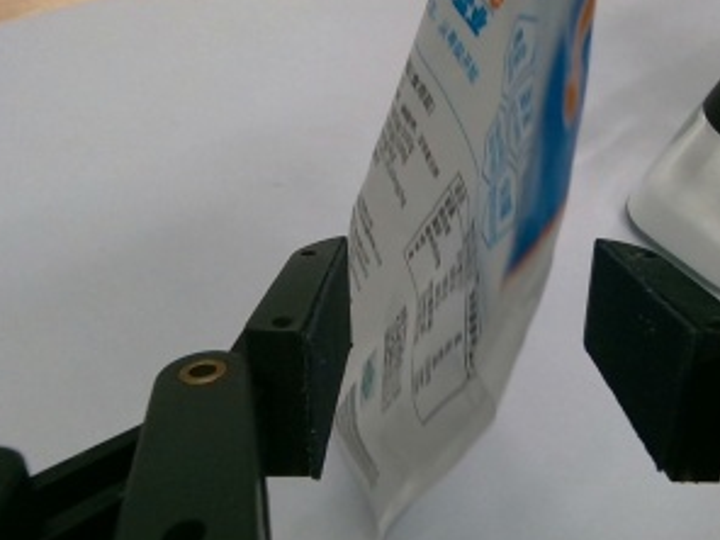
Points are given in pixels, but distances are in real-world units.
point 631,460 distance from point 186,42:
11.3 inches
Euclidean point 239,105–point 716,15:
14.1 inches
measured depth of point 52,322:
7.7 inches
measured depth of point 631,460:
7.2 inches
